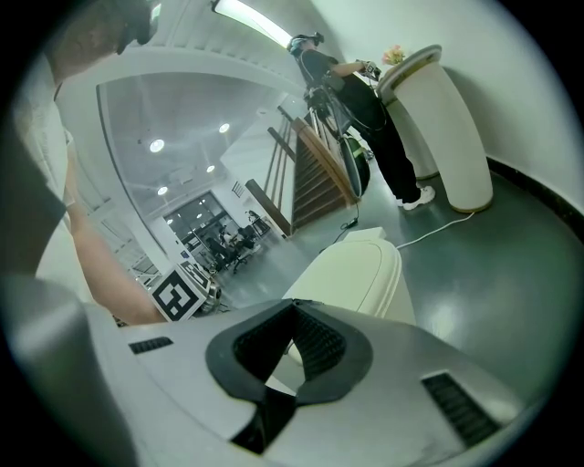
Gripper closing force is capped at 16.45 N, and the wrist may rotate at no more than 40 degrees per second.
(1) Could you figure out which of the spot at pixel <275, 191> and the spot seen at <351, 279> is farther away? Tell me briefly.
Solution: The spot at pixel <275, 191> is further away.
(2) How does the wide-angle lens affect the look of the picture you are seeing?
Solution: It gives a curved, fisheye-like distortion with dark corners around the view.
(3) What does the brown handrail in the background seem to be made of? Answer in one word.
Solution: Wood
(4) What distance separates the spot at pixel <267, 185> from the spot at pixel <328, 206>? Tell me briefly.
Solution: Estimated: 1.37 m.
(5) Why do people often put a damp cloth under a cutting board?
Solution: A damp cloth keeps the board from sliding around while they chop.
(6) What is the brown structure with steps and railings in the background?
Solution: It is a staircase.
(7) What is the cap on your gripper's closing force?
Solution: The closing force is capped at 16.45 N.
